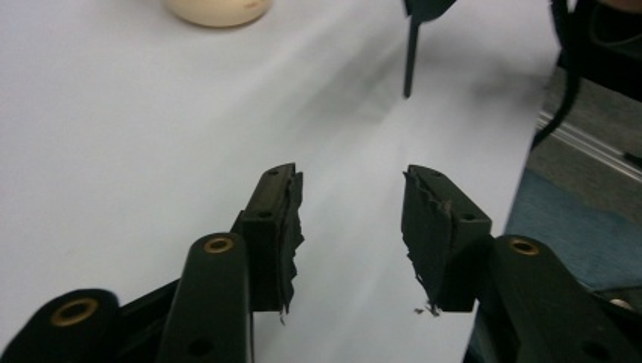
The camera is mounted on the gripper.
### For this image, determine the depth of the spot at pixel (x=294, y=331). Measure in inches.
6.9 inches

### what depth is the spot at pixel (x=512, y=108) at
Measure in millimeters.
285 millimeters

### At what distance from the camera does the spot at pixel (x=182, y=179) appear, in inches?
8.5 inches

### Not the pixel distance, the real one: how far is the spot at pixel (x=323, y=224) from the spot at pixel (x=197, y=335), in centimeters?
16.0 centimeters

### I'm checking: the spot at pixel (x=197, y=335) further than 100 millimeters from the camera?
no

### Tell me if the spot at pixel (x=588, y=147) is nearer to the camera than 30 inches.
no

